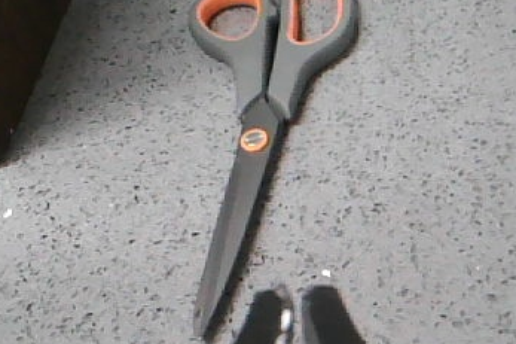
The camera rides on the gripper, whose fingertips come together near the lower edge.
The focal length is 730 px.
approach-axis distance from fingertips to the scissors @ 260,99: 18cm
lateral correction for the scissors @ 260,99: Left
